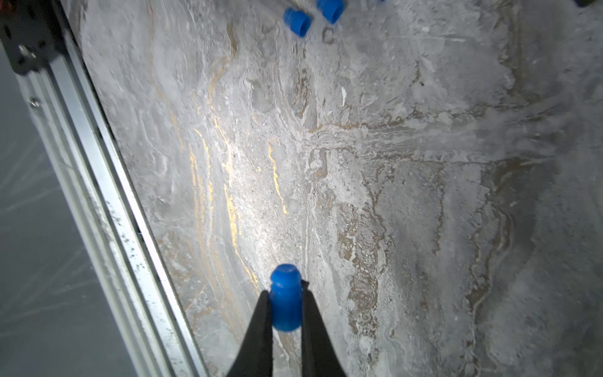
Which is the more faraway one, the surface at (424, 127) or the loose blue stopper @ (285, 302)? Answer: The surface at (424, 127).
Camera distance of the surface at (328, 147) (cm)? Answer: Around 19.3 cm.
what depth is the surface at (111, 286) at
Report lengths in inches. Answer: Around 9.8 in.
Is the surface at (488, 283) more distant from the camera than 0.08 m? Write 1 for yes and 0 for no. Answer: 1
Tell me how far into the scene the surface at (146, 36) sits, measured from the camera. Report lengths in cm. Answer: Around 21.7 cm.
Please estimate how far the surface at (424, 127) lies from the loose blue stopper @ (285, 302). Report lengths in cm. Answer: Around 17.2 cm.
